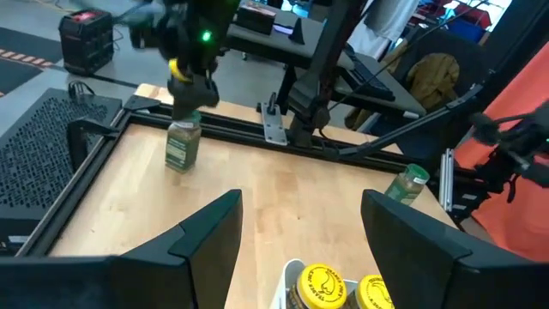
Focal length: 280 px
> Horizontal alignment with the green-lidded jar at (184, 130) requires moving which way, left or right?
left
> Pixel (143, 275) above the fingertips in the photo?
no
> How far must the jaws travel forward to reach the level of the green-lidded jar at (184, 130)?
13.3 in
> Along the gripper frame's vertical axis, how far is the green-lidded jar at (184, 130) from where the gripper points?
down 2.2 in
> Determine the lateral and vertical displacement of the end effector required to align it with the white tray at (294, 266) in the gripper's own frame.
right 0.4 in; down 6.8 in
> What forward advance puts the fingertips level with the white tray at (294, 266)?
6.4 in
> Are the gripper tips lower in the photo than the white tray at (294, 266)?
no
